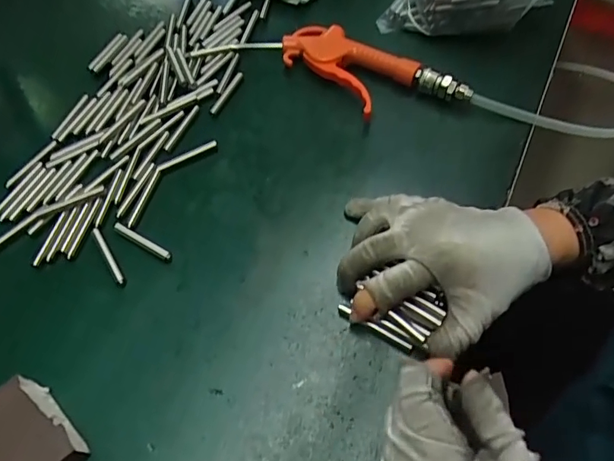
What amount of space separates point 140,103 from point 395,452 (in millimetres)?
380

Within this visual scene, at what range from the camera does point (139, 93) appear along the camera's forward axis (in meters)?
0.46

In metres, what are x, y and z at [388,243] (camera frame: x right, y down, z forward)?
(0.055, 0.009, 0.320)

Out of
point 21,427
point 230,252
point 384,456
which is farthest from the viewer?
point 230,252

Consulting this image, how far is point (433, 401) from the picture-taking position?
23.6cm

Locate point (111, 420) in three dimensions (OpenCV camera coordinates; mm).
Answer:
(-131, 128, 317)

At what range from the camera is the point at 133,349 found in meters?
0.34

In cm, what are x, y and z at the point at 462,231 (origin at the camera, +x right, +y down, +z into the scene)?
(10.4, 0.1, 31.6)

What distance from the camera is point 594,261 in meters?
0.32

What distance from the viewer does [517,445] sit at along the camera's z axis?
231mm

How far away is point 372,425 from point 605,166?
131.5 centimetres

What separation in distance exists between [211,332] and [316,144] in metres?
0.21

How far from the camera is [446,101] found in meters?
0.45

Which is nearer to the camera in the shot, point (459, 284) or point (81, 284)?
point (459, 284)

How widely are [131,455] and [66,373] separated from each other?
0.250ft

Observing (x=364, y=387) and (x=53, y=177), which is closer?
(x=364, y=387)

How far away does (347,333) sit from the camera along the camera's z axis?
1.105 feet

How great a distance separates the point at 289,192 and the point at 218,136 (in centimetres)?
9.9

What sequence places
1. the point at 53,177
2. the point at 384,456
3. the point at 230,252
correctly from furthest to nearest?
1. the point at 53,177
2. the point at 230,252
3. the point at 384,456

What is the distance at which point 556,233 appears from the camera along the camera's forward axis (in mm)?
315

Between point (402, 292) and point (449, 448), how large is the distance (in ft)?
0.34

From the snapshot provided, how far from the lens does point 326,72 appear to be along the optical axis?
463 millimetres

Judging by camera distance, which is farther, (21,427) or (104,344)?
(104,344)
